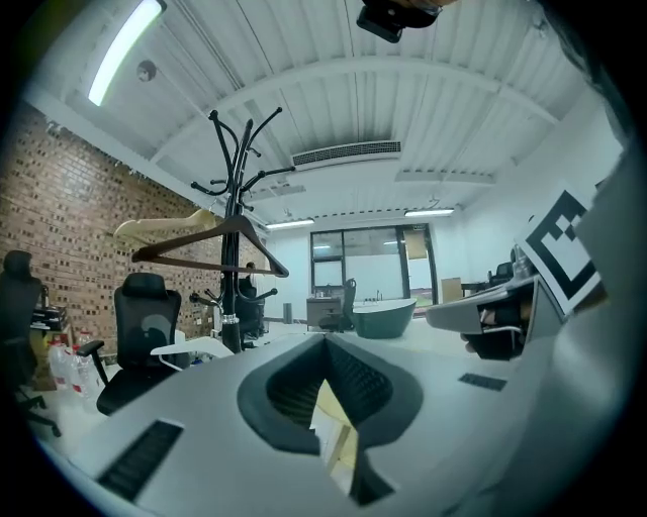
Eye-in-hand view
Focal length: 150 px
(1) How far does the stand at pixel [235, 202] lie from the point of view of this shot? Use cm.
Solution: 47 cm
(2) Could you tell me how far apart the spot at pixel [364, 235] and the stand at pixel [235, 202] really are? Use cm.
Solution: 511 cm
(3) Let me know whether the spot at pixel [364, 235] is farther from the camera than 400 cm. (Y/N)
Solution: Y
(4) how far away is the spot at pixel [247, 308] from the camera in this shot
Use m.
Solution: 2.71 m
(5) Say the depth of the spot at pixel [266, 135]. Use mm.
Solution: 1957 mm
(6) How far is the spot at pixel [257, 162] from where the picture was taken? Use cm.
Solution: 248 cm
